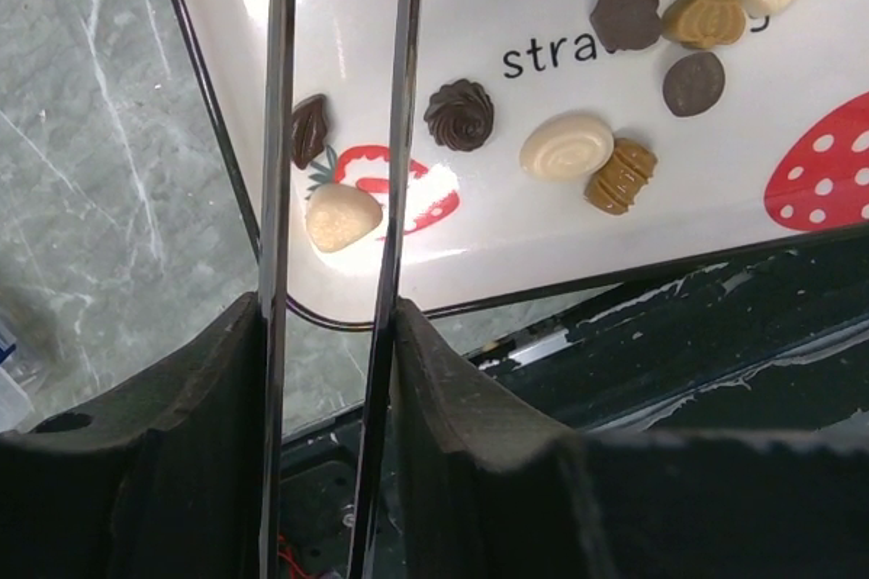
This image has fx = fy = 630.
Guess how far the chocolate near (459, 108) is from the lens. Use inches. Somewhere near 9.9in.
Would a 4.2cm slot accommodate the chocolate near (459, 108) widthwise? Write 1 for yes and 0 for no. 1
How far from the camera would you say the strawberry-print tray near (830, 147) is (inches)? I'd say 10.6in.
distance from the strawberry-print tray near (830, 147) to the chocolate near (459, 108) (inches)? I get 6.5in.
